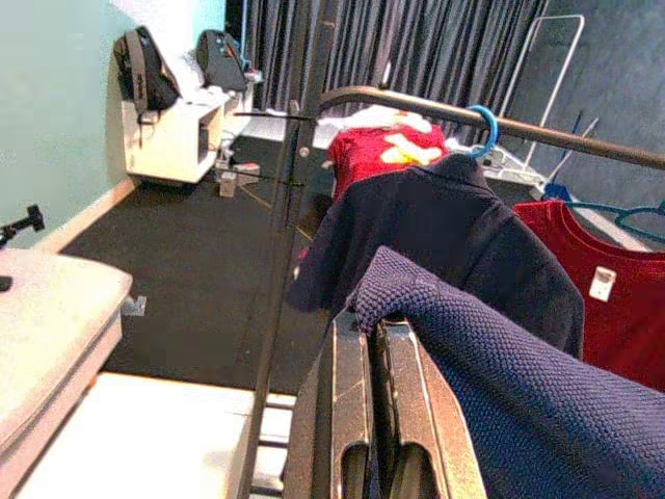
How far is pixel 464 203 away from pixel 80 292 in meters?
0.833

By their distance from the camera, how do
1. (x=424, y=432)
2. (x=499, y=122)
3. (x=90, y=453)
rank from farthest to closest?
(x=90, y=453) > (x=499, y=122) > (x=424, y=432)

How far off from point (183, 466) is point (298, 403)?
1047 mm

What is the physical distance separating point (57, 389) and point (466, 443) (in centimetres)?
96.9

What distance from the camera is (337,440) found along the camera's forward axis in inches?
2.62

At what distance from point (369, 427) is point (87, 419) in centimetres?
118.8

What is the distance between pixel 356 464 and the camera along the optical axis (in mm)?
65

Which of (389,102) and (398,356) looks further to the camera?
(389,102)

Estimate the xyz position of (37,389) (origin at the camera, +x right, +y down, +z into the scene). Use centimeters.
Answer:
(-51.6, 24.7, 72.7)

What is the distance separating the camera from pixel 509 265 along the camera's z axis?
0.475 metres

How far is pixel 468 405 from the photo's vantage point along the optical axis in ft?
0.321

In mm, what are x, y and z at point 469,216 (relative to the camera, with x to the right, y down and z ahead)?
(160, -37, 495)

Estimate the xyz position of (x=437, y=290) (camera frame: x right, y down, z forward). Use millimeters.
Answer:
(24, 10, 99)

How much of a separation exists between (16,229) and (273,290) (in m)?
0.826

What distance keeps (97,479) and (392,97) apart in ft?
3.214

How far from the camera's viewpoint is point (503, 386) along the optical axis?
0.314 ft

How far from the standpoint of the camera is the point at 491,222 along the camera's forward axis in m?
0.478

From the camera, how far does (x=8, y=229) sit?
38.83 inches

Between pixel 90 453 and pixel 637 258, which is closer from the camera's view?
pixel 637 258

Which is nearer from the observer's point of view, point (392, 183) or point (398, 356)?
point (398, 356)

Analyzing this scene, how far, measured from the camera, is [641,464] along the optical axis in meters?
0.092

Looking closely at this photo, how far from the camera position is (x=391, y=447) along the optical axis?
2.62 inches

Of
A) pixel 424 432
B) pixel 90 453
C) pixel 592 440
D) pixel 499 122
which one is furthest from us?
pixel 90 453
